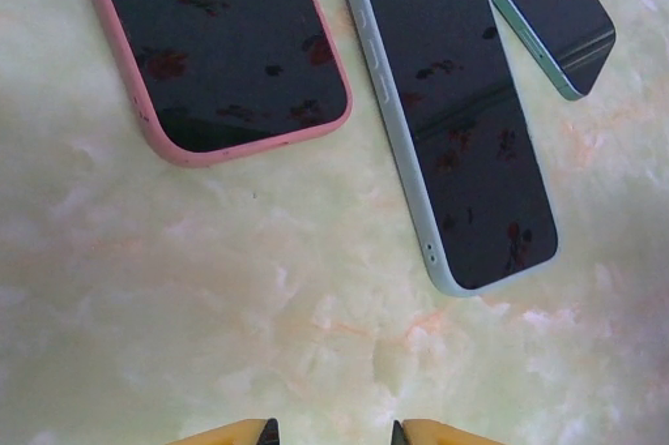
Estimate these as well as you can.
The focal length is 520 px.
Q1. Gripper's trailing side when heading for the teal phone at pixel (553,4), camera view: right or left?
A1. Left.

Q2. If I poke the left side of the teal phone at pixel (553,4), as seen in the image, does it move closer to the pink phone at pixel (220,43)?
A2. No.

